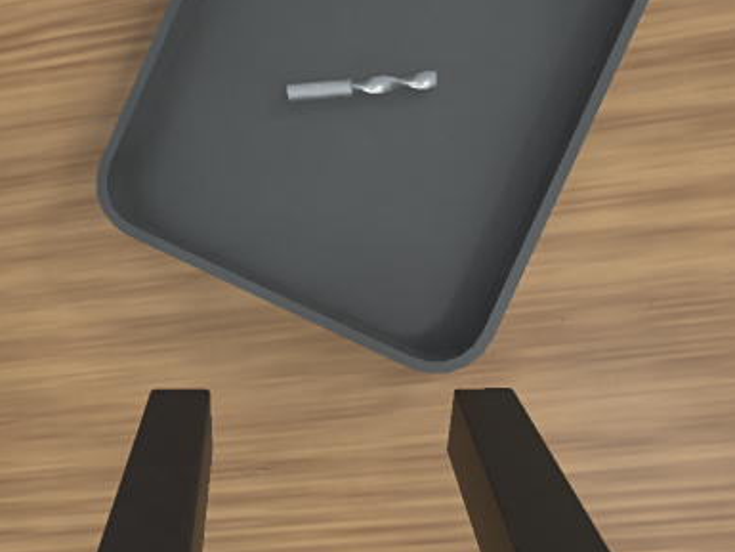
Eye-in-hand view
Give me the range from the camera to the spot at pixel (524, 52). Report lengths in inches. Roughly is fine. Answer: Approx. 13 inches.
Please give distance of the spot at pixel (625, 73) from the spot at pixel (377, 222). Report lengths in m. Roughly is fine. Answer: Approx. 0.13 meters.
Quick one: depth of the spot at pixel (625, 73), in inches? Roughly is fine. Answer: Approx. 13 inches.
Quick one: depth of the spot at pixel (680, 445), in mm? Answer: Approx. 343 millimeters.
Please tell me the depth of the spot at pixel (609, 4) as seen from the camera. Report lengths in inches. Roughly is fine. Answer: Approx. 13 inches.
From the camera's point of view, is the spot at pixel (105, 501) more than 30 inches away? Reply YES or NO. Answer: NO.
